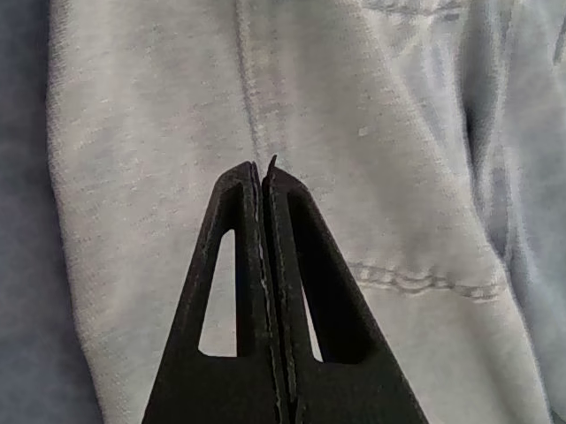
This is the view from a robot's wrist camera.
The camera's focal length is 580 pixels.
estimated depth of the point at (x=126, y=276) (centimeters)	16.8
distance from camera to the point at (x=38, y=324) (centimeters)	16.5
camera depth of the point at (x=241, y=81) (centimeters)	18.1
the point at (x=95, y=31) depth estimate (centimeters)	15.3
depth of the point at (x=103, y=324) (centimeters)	16.8
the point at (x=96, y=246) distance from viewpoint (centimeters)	16.3
